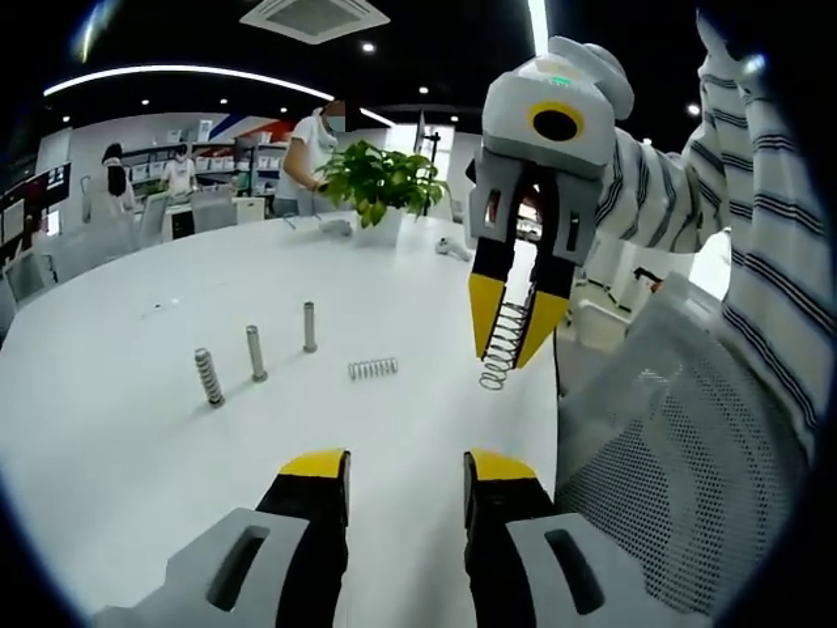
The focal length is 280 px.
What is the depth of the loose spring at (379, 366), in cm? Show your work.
Actual size ≈ 5.4 cm
Edge pixels: (348, 372), (397, 364)
Apparent size = √((397 − 348)² + (372 − 364)²) = 50 px
Depth = focal length × actual size ÷ apparent size = 280 × 5.4 ÷ 50 = 30.2 cm
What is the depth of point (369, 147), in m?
0.73
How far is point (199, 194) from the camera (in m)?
1.61
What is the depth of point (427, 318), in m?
0.43
